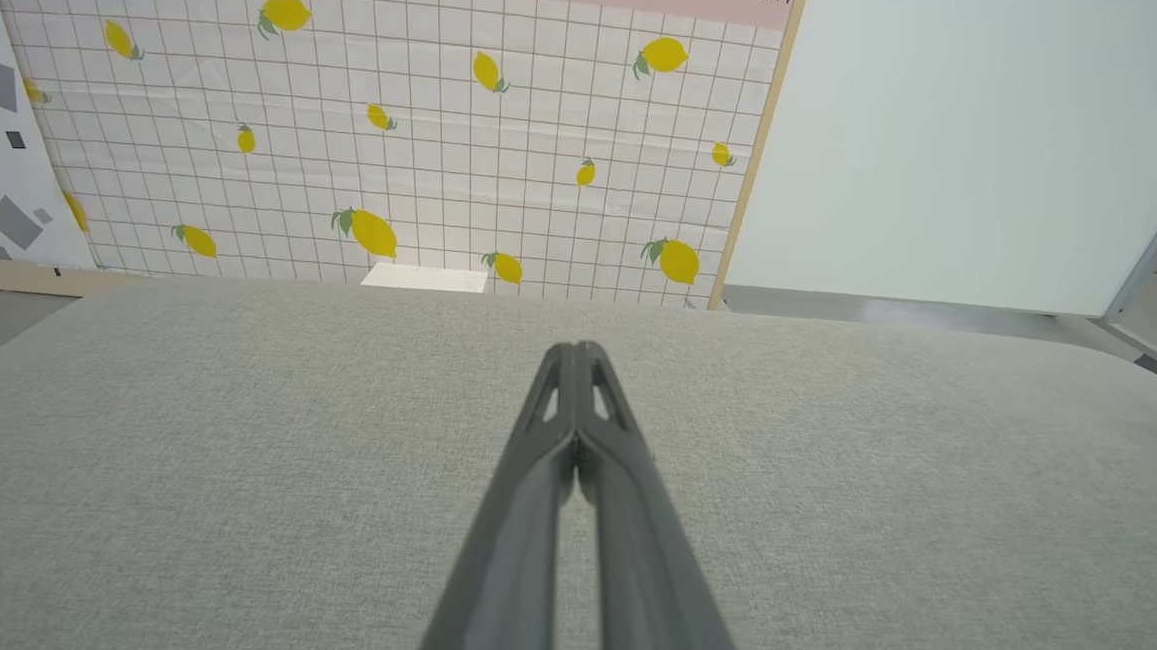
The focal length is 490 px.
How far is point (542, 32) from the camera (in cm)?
74.9
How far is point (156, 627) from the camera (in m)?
0.18
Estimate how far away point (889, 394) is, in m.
0.36
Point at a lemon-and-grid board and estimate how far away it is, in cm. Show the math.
Position in the image: (310, 129)
Endpoints: (47, 144), (752, 144)
Size in pixels = 752 - 47 = 705 px
Physical size: about 125.4 cm
Depth = focal length * physical size / size in pixels = 490 * 125.4 / 705 = 87.2 cm
